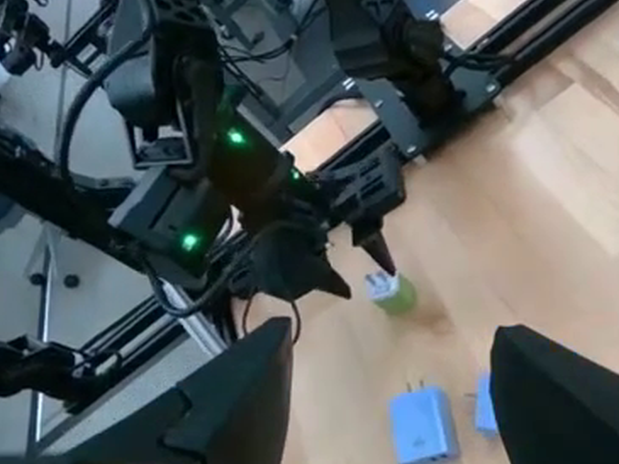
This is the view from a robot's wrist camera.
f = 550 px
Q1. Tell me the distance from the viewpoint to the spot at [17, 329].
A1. Around 294.6 cm.

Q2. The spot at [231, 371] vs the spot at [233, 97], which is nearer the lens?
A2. The spot at [231, 371].

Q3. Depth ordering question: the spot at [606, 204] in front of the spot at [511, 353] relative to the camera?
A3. No.

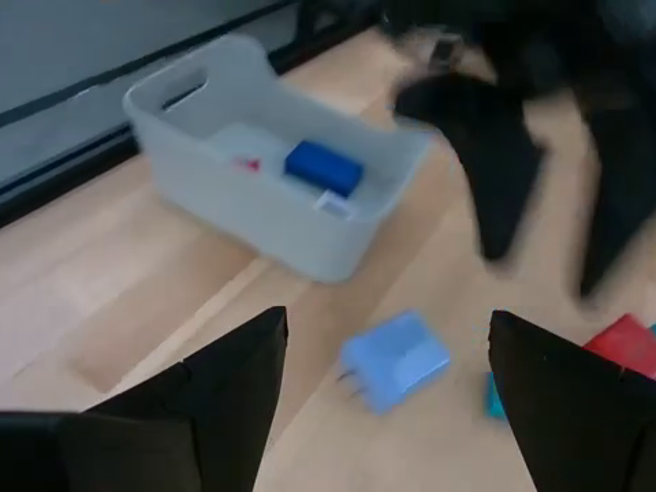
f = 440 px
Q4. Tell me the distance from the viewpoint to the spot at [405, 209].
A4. Around 39.9 cm.

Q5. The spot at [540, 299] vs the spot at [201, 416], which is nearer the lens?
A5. The spot at [201, 416].

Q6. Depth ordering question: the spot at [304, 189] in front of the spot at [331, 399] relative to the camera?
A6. No.

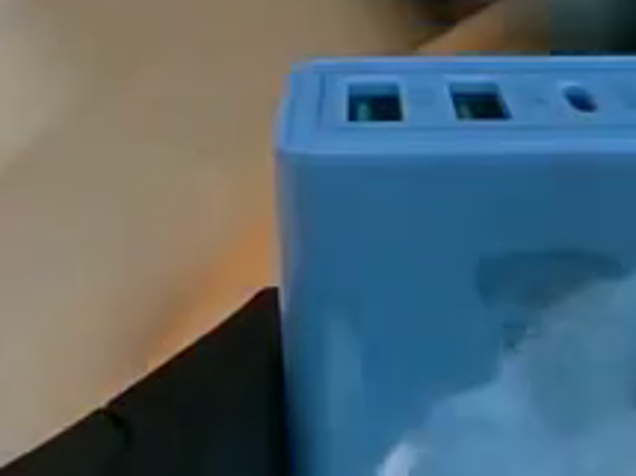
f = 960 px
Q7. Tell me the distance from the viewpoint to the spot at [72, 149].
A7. Around 31.2 cm.

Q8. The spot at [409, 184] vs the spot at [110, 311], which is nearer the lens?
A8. The spot at [409, 184].

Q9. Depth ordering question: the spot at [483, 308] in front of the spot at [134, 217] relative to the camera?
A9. Yes.

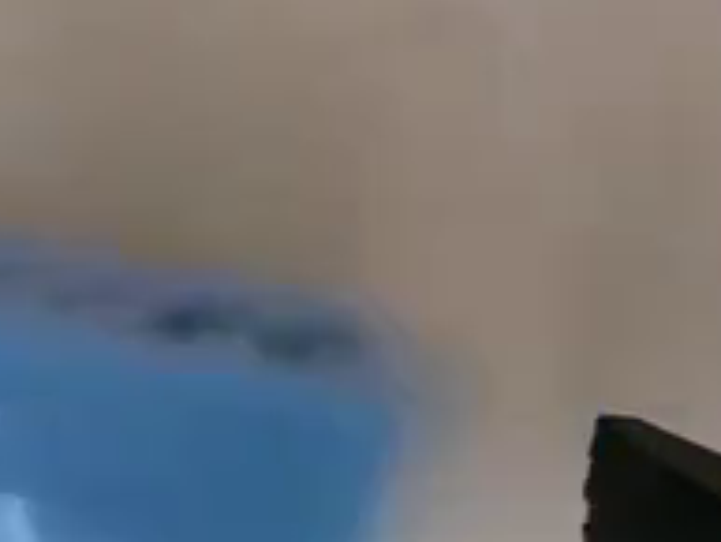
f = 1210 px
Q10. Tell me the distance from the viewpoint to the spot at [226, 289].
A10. Around 10.4 cm.

